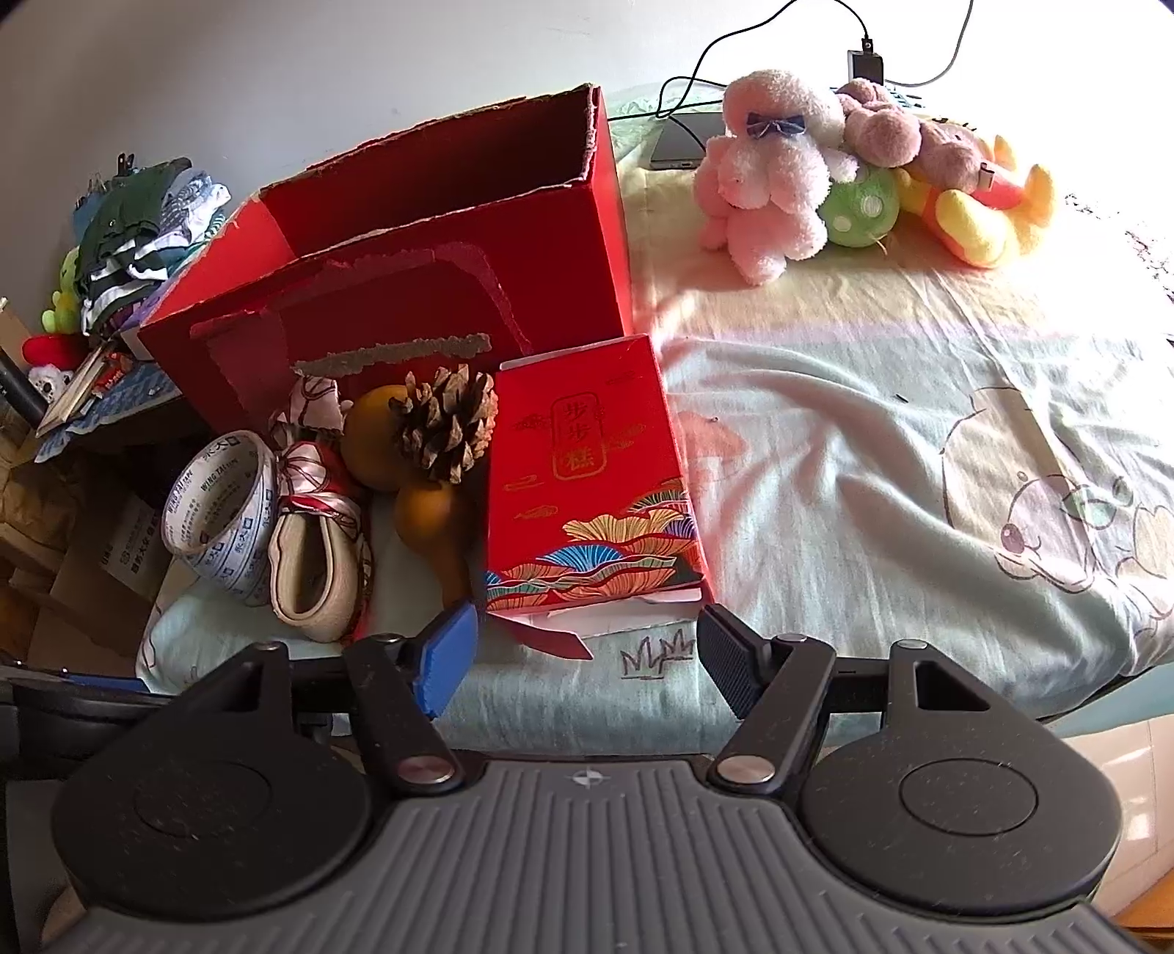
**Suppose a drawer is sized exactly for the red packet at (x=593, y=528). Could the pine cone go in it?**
yes

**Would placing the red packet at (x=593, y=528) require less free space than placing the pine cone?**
no

